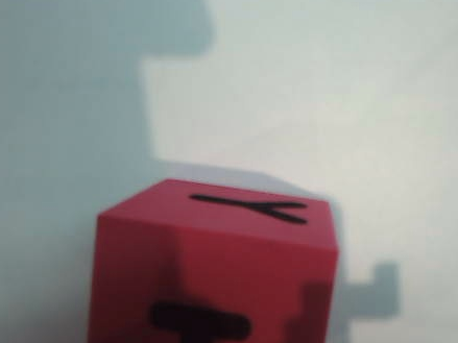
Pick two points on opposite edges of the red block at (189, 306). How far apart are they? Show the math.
Real span ~ 4.7 cm
Endpoints: (92, 300), (327, 316)
Span in pixels = sqrt((327 - 92)**2 + (316 - 300)**2) = 236 px
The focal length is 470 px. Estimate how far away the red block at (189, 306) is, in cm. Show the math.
Distance = focal length * real span / span in pixels = 470 * 4.7 / 236 = 9.4 cm
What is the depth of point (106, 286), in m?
0.093
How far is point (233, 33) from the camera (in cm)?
13.9
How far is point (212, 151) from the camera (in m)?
0.144
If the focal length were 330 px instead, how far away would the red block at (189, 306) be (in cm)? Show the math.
Distance = focal length * real span / span in pixels = 330 * 4.7 / 236 = 6.6 cm
